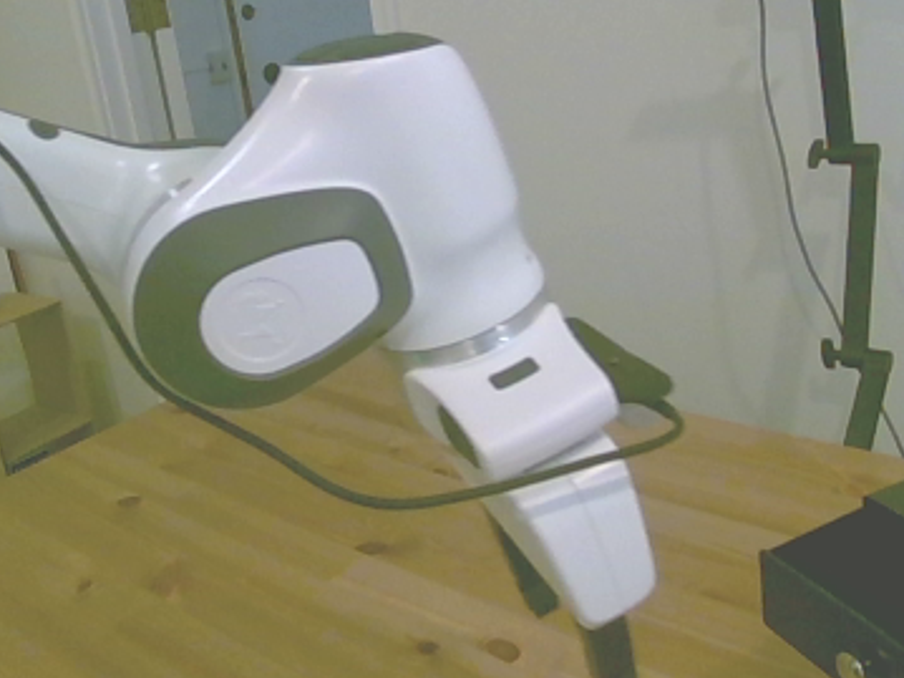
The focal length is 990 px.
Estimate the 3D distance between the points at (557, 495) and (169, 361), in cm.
16.3
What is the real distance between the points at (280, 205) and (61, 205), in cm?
14.2
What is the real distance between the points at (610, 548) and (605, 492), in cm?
2.3
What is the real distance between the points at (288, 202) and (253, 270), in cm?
3.0
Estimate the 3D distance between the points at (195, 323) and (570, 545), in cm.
17.4
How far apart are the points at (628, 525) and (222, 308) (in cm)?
18.7
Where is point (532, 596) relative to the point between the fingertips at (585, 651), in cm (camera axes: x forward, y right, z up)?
2.9, -2.7, 1.9
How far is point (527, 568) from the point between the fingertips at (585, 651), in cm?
5.3
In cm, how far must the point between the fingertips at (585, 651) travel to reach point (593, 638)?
8.1
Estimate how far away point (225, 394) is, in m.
0.391
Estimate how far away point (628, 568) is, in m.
0.409
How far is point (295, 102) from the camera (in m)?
0.404
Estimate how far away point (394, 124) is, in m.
0.399
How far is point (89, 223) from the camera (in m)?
0.472
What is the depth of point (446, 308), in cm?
42.6
